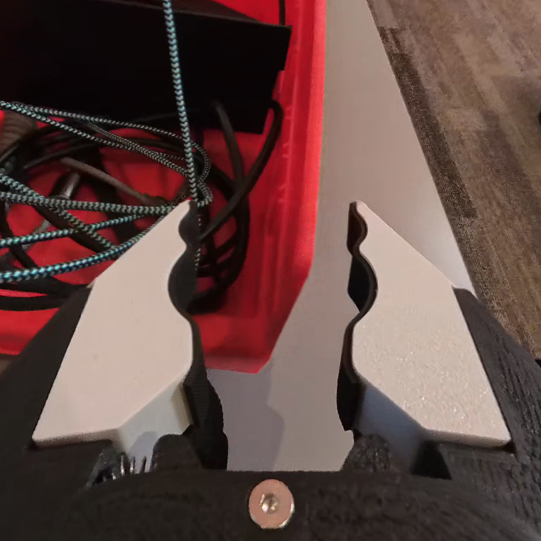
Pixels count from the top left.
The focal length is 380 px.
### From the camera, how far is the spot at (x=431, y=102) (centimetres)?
around 141.3 centimetres

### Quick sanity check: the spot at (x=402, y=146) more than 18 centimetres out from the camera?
yes

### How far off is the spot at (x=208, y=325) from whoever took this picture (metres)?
around 0.145 metres

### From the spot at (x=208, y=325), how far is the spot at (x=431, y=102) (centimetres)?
around 157.2 centimetres

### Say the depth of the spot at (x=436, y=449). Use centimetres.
around 6.4 centimetres

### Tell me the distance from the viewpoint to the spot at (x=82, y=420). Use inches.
around 2.6 inches

